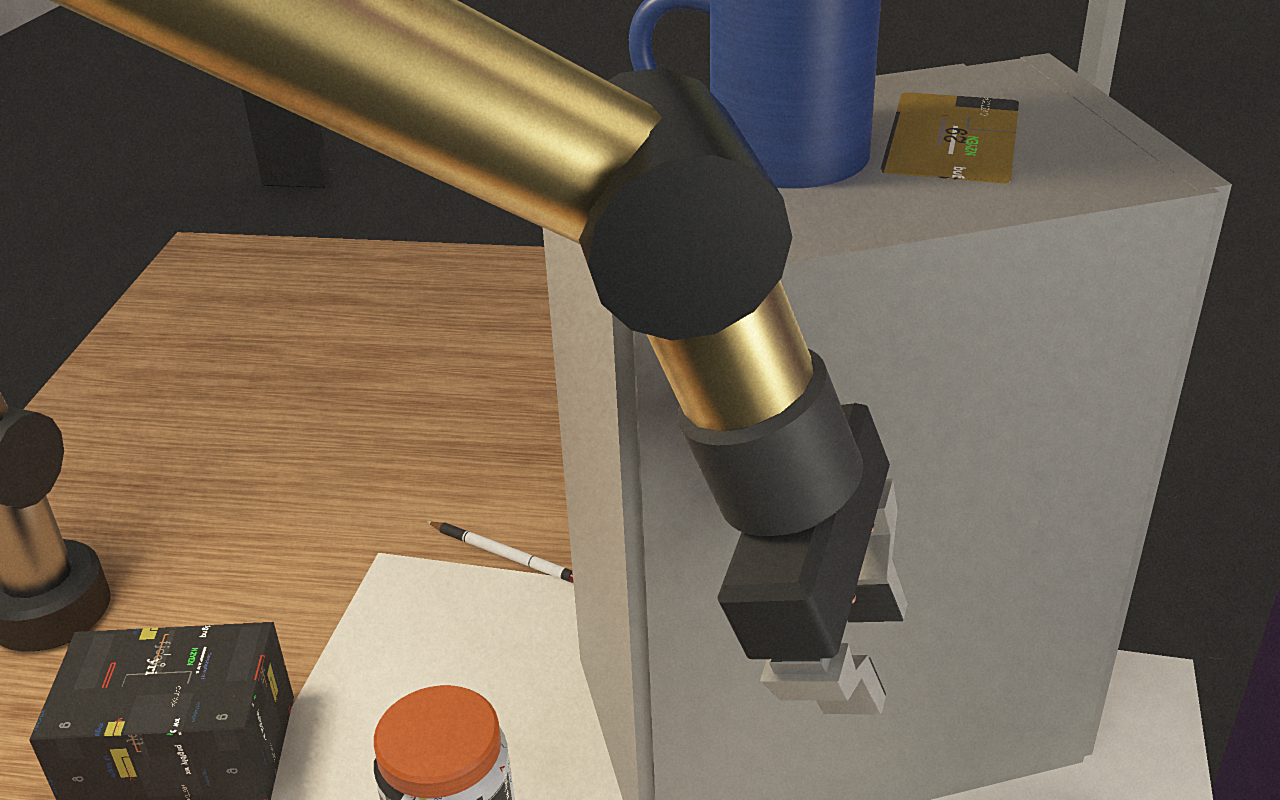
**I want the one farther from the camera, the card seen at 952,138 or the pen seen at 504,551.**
the pen

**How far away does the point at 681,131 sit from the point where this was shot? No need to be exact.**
36 centimetres

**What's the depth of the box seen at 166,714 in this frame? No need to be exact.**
72 centimetres

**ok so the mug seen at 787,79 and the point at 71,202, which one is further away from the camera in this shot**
the point at 71,202

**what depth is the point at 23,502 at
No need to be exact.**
79 centimetres

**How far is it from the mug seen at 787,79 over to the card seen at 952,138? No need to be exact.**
10 centimetres

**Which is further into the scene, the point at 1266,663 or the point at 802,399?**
the point at 1266,663

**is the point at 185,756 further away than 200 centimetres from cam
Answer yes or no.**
no

